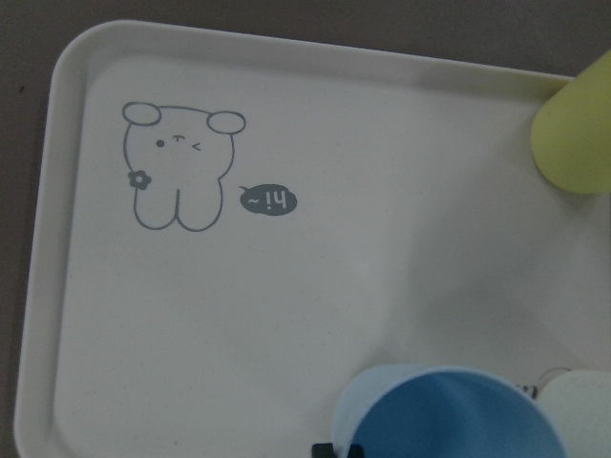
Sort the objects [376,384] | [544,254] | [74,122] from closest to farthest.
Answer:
[376,384] < [74,122] < [544,254]

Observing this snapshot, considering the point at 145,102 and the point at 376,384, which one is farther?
the point at 145,102

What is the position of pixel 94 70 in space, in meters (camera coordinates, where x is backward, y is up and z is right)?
(-0.218, 0.080, -0.104)

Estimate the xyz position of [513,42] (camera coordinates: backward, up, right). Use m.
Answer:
(-0.253, 0.108, 0.118)

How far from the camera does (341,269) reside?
22.8cm

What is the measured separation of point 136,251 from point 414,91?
0.167 metres

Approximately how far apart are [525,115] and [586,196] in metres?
0.056

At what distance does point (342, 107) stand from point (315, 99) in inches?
0.58

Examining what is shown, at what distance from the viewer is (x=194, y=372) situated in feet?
0.704

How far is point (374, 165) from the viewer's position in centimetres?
23.5

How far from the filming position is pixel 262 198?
226mm

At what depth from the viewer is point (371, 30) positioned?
242 millimetres

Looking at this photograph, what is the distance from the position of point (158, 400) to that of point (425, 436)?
13.0 centimetres

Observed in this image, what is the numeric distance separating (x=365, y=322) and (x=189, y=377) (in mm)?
91

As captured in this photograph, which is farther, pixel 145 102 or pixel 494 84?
pixel 494 84

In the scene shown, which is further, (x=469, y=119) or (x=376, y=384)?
(x=469, y=119)

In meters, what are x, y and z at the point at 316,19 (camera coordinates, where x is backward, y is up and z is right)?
(-0.239, 0.114, 0.006)

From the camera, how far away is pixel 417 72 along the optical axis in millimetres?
238

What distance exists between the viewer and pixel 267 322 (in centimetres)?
22.1

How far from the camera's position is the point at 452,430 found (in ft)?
0.692

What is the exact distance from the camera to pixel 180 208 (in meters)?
0.220

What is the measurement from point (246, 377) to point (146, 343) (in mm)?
51

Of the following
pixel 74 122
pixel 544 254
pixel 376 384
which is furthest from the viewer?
pixel 544 254
